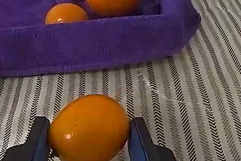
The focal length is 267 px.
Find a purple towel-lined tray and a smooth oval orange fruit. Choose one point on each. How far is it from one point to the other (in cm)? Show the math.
Purple towel-lined tray: at (15, 46), depth ≈ 18.2 cm
Smooth oval orange fruit: at (89, 131), depth ≈ 10.4 cm
Offset across the image ≈ 6.3 cm
Depth offset = 18.2 - 10.4 = 7.8 cm
Straight-line distance = sqrt(offset across the image^2 + depth offset^2) = sqrt(6.3^2 + 7.8^2) = 10.0 cm
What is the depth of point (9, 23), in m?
0.246
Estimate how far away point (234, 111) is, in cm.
14.2
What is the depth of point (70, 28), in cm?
16.9
